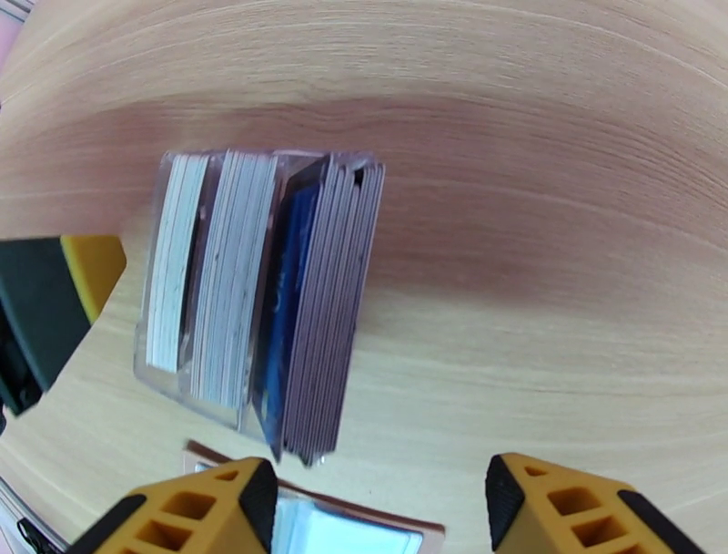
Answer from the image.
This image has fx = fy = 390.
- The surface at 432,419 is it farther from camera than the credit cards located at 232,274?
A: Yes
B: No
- A: Yes
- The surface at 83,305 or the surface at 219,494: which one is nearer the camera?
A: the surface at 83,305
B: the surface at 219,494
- B: the surface at 219,494
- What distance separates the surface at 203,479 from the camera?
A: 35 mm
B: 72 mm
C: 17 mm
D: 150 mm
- B: 72 mm
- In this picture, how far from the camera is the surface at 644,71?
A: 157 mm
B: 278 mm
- A: 157 mm
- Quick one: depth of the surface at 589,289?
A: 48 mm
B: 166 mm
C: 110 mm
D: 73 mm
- B: 166 mm
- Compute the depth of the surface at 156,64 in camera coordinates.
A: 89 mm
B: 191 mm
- B: 191 mm
